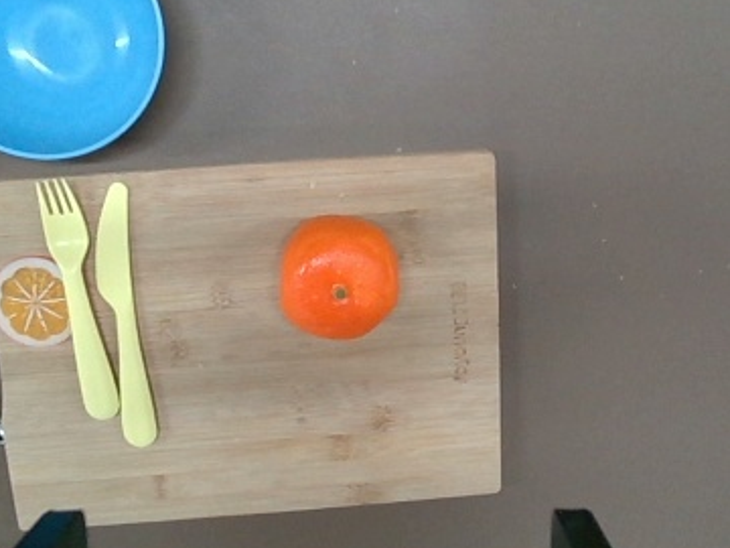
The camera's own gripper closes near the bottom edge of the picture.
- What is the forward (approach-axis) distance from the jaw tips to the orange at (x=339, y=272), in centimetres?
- About 28.3 centimetres along the axis.
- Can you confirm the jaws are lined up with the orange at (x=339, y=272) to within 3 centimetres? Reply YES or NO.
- YES.
